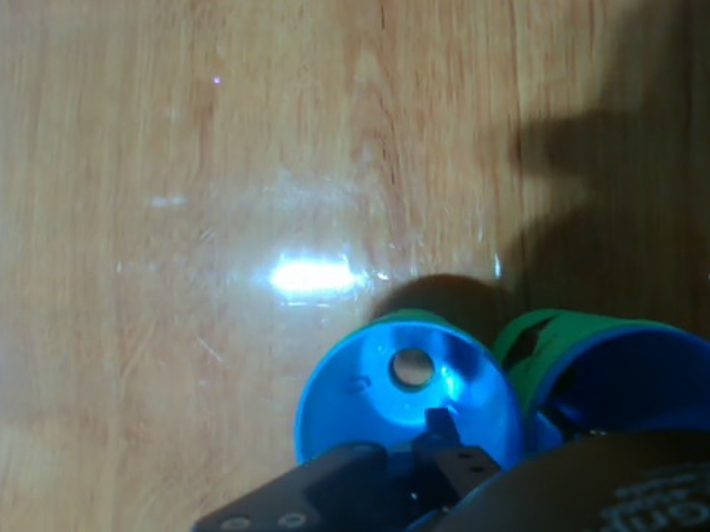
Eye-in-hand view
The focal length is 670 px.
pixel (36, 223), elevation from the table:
0 cm.
